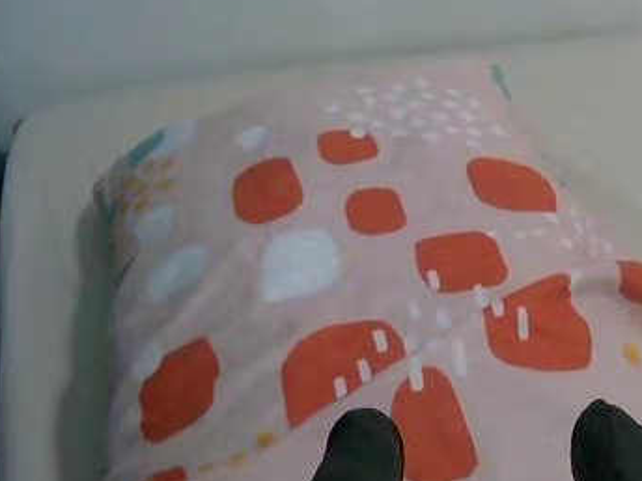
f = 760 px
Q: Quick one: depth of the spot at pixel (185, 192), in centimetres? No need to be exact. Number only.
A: 52
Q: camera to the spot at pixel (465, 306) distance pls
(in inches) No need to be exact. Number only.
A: 15
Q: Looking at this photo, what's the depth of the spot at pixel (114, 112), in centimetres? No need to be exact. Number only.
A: 85
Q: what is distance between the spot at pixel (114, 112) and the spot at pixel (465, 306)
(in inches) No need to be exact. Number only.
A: 22
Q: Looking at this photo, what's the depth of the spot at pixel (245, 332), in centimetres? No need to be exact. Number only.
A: 40
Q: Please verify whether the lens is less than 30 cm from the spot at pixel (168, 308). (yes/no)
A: No.
